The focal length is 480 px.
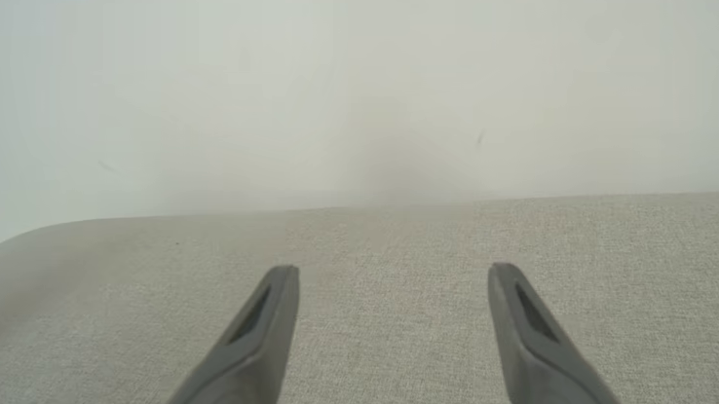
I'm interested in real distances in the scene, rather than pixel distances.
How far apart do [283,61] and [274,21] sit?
0.042 m

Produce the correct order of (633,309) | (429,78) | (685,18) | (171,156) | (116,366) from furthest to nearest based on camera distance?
(171,156) > (429,78) > (685,18) > (116,366) > (633,309)

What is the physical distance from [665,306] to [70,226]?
586 millimetres

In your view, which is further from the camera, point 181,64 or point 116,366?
point 181,64

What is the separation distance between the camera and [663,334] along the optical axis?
217 mm

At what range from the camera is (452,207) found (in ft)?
1.275

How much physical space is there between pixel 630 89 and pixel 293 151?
37.7cm

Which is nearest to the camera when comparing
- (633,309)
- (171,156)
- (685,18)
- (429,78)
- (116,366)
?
(633,309)

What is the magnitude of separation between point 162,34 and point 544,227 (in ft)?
1.608

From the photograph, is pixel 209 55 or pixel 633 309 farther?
pixel 209 55

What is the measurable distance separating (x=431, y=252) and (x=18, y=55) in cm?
65.2

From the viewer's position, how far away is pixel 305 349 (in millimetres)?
269

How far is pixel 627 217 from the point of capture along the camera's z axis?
0.318m

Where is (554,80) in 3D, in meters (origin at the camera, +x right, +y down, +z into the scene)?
(0.190, -0.119, 0.456)

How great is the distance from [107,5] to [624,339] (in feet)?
2.090

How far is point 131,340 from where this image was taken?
317 mm

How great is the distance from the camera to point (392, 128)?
1.774 feet

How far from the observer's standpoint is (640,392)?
0.193m

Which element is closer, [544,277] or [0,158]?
[544,277]

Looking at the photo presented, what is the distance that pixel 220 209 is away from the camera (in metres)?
0.685

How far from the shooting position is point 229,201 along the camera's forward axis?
67.4cm

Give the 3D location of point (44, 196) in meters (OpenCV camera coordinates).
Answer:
(-0.496, -0.008, 0.801)

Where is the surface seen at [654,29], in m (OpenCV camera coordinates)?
(0.260, -0.153, 0.405)
